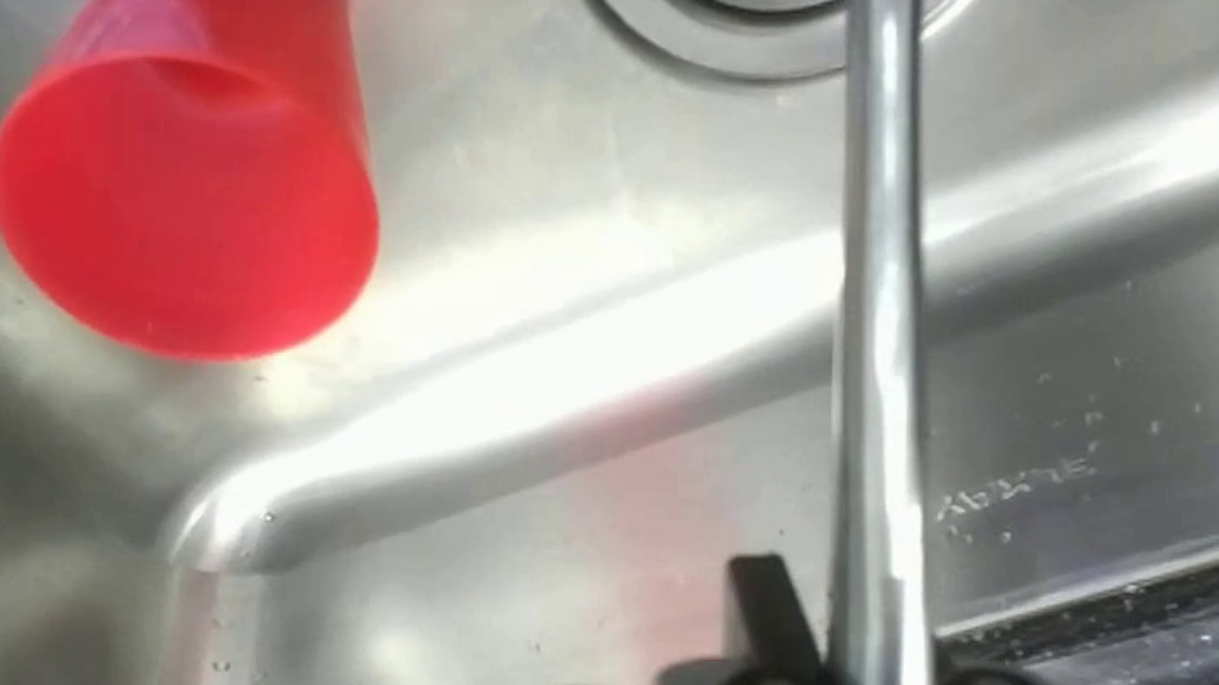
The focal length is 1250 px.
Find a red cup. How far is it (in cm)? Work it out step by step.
Location: (180, 185)
Endpoints: (22, 268), (355, 77)
Size in pixels = √((355 − 22)² + (268 − 77)²) = 384 px
Actual size ≈ 8.0 cm
Distance from the camera = focal length × actual size / size in pixels = 1250 × 8.0 / 384 = 26.0 cm
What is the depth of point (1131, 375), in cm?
32.6
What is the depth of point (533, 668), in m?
0.37
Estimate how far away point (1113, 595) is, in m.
0.30
